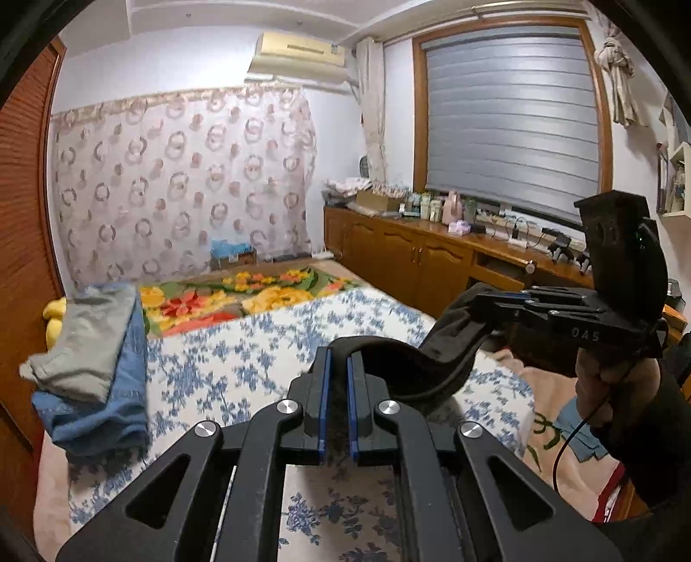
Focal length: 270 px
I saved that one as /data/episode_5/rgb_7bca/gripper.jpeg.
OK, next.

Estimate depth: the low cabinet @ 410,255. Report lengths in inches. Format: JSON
{"value_in": 64.1}
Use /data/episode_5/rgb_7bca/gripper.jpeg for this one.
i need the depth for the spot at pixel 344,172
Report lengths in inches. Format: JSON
{"value_in": 90.5}
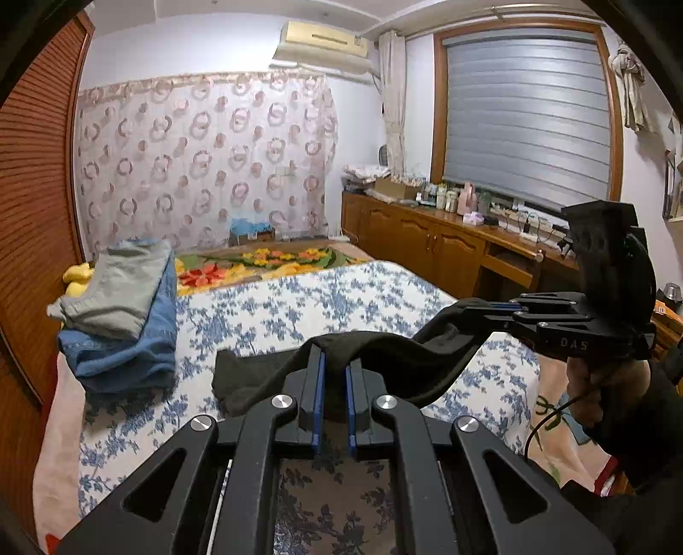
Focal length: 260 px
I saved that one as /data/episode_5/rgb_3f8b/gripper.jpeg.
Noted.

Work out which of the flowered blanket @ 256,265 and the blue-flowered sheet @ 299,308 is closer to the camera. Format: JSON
{"value": "blue-flowered sheet"}
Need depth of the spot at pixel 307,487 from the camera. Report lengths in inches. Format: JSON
{"value_in": 7.2}
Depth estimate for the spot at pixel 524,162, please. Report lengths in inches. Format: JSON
{"value_in": 48.2}
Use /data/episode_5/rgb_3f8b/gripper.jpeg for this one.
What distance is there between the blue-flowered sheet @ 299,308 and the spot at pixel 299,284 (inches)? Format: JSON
{"value_in": 3.5}
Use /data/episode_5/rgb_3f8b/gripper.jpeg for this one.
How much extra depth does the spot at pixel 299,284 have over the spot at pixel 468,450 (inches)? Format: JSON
{"value_in": 18.7}
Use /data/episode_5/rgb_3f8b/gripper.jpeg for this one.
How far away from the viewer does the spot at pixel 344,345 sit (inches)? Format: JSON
{"value_in": 4.3}
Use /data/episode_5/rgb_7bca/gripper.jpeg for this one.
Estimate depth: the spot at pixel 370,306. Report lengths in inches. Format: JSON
{"value_in": 22.3}
